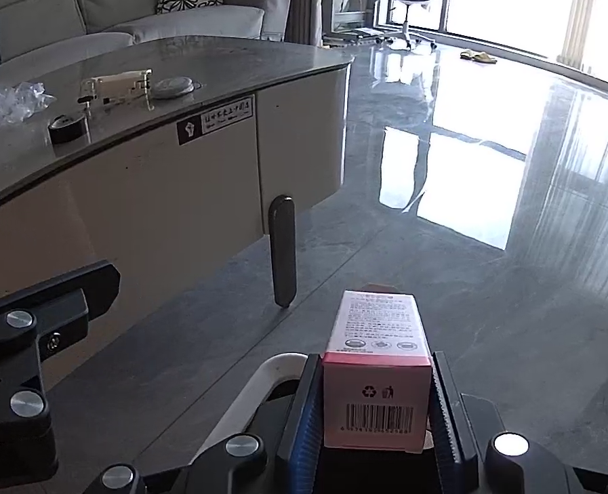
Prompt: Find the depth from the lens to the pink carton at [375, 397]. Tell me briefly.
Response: Depth: 0.10 m.

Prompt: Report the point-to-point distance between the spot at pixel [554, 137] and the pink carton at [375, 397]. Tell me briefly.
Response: It comes to 1.87 m.

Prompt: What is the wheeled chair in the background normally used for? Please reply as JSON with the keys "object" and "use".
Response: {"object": "wheeled chair", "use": "sitting on, often at a desk"}

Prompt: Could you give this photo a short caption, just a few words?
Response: Gripper holding a pink box indoors

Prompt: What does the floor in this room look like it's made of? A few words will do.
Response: Glossy grey tile or polished stone

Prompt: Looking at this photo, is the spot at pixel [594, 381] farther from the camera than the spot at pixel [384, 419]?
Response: yep

